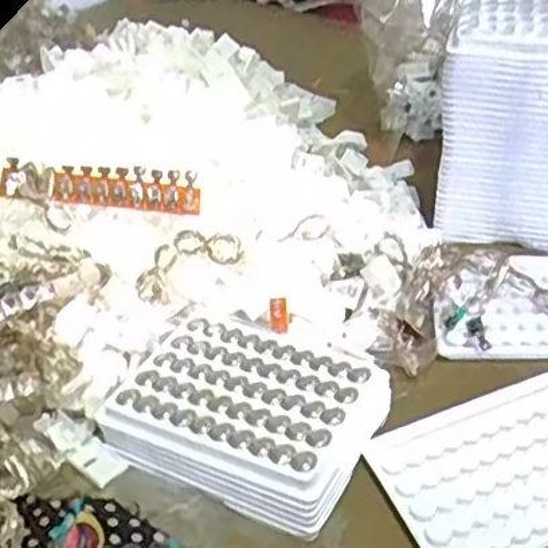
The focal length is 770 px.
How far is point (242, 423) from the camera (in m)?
0.408
